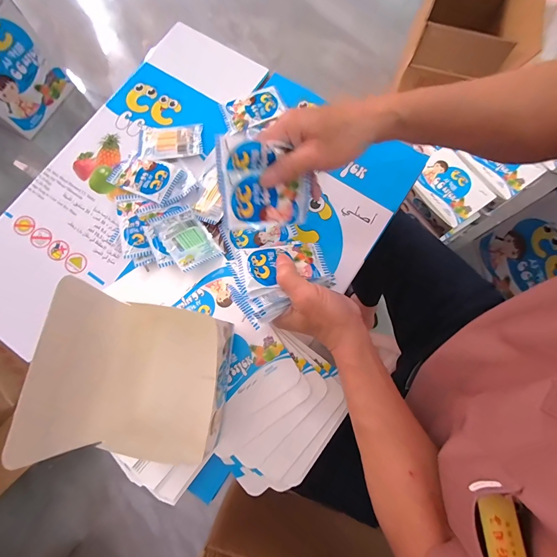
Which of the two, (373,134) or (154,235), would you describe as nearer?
(373,134)

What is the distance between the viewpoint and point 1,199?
4.163 feet

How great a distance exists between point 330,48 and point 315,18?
14.0 centimetres

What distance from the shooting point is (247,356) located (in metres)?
0.403

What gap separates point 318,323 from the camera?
1.104 ft

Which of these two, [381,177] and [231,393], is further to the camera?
[381,177]

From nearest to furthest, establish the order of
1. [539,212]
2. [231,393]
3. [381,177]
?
[231,393], [381,177], [539,212]

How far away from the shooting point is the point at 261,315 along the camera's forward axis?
339 millimetres

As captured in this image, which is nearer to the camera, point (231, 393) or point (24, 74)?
point (231, 393)

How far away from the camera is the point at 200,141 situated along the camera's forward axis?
0.498m

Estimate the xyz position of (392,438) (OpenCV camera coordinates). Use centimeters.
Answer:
(11.1, 15.6, 30.8)

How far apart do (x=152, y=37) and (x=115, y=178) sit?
1.350 metres

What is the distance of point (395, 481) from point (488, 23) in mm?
1439

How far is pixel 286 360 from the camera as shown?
39.9 centimetres

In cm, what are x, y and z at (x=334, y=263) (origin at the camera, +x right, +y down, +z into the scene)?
(8.3, -2.3, 46.4)

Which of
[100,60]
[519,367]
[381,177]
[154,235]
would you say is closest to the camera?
[519,367]

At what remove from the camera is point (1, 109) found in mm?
1049

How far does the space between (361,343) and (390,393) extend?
60mm

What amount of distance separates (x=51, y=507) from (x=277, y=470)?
3.146ft

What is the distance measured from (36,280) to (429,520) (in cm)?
58.4

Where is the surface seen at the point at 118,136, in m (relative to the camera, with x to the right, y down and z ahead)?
(-0.259, -0.232, 0.512)

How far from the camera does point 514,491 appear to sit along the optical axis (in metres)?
0.205

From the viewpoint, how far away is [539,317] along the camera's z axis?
28.0 cm
